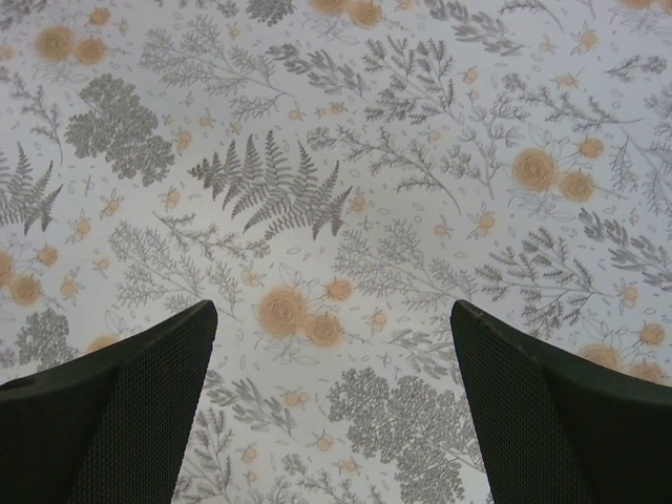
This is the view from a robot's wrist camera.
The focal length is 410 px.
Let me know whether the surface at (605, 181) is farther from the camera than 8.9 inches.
yes
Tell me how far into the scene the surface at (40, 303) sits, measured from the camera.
roughly 15.4 inches
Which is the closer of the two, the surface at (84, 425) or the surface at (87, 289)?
the surface at (84, 425)
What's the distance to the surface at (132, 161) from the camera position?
roughly 15.8 inches
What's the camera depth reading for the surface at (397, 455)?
roughly 14.0 inches
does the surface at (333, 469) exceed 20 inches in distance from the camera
no
